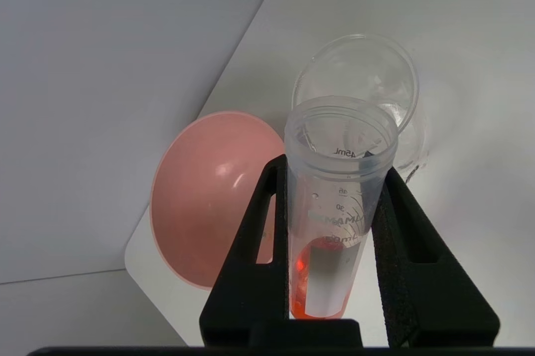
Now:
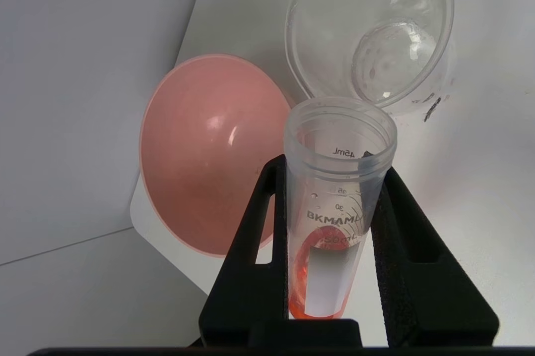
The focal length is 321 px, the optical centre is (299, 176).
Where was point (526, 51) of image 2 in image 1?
[487, 132]
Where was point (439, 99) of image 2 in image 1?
[417, 166]
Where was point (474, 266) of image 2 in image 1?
hidden
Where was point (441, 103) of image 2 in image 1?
[419, 170]
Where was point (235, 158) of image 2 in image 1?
[236, 205]
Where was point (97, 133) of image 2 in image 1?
[115, 170]
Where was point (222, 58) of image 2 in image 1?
[239, 114]
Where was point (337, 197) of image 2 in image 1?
moved
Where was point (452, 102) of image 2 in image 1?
[428, 169]
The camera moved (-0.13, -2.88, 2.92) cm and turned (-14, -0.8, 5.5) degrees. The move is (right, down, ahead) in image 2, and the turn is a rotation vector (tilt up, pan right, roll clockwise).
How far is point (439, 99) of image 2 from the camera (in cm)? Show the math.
Same point in image 1: (417, 166)
Lens distortion: small
Corrected for the turn = (417, 166) rotated by (14, 0.8, -5.5) degrees = (422, 73)
Disparity in y = 73 - 99 = -26 px
Pixels from centre = 73 - 176 = -103 px
Depth = (focal length · move down - pixels from centre · move ahead) / disparity = (321 · (-2.88) - (-103) · 2.92) / (-26) = (-924.48 - (-300.76)) / (-26) = -623.72 / (-26) = 24.0 cm
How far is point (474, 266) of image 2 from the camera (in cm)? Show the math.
Same point in image 1: hidden, so can't triangulate
Depth by eye ≈ 24.0 cm
